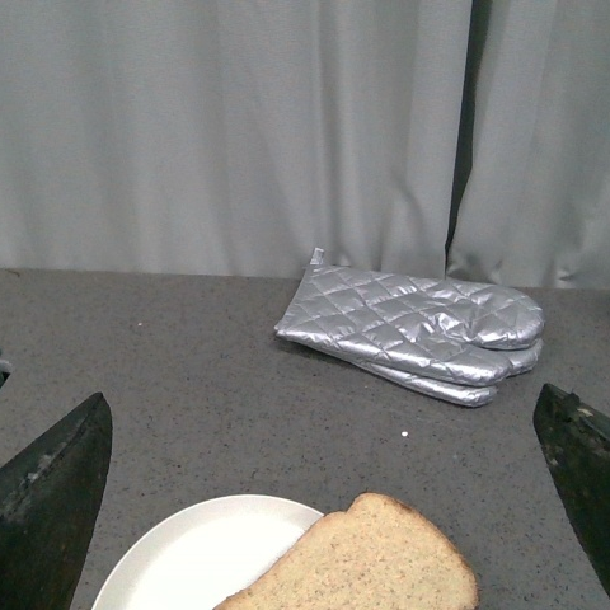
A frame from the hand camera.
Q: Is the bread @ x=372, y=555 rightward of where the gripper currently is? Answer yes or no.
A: Yes
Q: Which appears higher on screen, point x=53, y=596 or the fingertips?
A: The fingertips.
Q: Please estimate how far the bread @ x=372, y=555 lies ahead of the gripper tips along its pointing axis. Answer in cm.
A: About 11.4 cm.
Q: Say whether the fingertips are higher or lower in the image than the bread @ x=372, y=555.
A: Higher.
